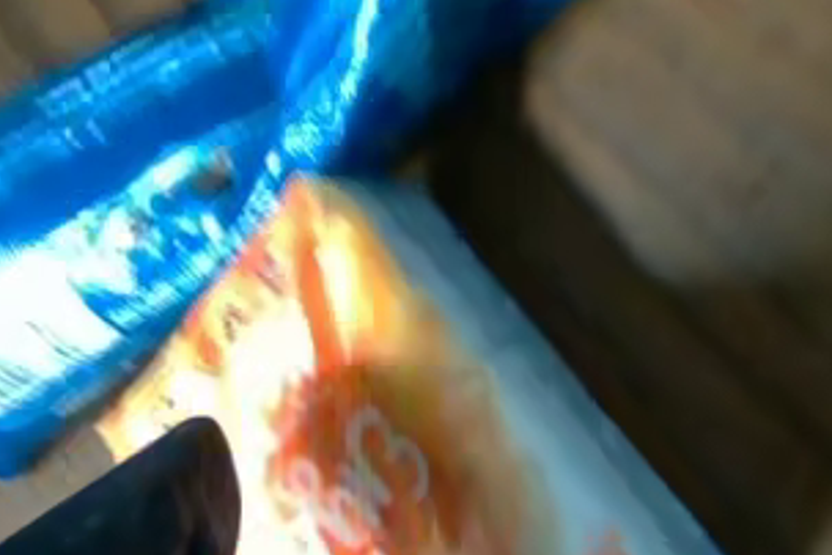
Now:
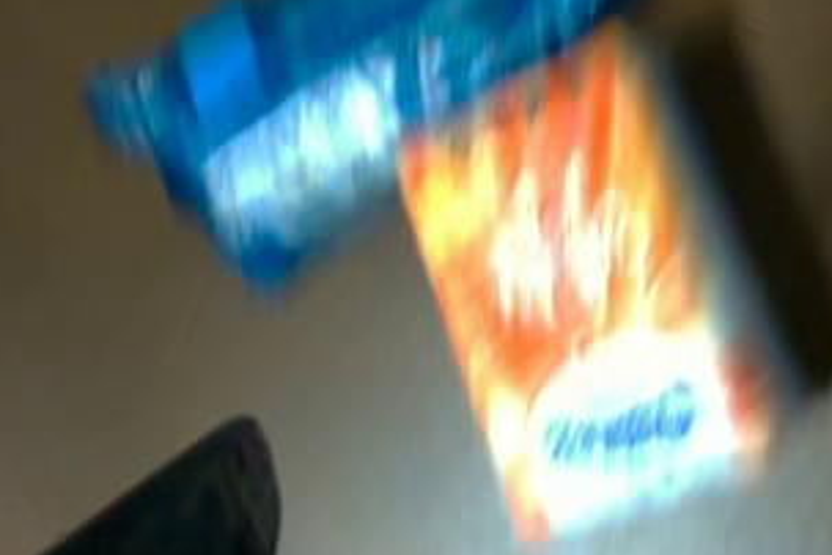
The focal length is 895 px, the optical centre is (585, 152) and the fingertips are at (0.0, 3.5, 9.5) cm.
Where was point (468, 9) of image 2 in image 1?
[187, 180]
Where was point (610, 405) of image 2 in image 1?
out of view
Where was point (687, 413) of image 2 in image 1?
out of view
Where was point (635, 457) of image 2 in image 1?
out of view
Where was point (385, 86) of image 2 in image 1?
[83, 287]
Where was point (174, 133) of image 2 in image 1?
out of view
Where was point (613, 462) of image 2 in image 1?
out of view
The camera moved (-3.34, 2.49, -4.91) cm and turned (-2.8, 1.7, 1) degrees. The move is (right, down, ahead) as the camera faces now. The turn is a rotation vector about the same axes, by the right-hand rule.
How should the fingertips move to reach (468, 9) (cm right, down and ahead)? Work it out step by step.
In image 1: (187, 180)
Lens distortion: small
Corrected for the turn = (187, 180) rotated by (2.8, -1.7, -1) degrees = (155, 144)
Disparity in x = 155 − 468 = -313 px
Pixels from centre = 155 − 585 = -430 px
Depth = (focal length × move right − pixels from centre × move ahead) ÷ disparity = (895 × (-3.34) − (-430) × (-4.91)) ÷ (-313) = (-2989.3 − 2111.3) ÷ (-313) = -5100.6 ÷ (-313) = 16.3 cm
Right of the camera = (x − centre x) × depth ÷ focal length = (468 − 585) × 16.3 ÷ 895 = -2.1 cm
Down from the camera = (y − centre y) × depth ÷ focal length = (9 − 152) × 16.3 ÷ 895 = -2.6 cm
Offset = (right, down, depth) − fingertips = (-2.1, -2.6, 16.3) − (0.0, 3.5, 9.5) = (-2.1, -6.1, 6.8) cm
Between the fingers? no
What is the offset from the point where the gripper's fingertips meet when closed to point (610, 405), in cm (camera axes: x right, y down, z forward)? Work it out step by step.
In image 1: out of view, so can't triangulate
Estimated depth ≈ 13.9 cm
Right of the camera = (x − centre x) × depth ÷ focal length = (610 − 585) × 13.9 ÷ 895 = 0.4 cm
Down from the camera = (y − centre y) × depth ÷ focal length = (405 − 152) × 13.9 ÷ 895 = 3.9 cm
Offset = (right, down, depth) − fingertips = (0.4, 3.9, 13.9) − (0.0, 3.5, 9.5) = (0.4, 0.4, 4.4) cm
Between the fingers? no
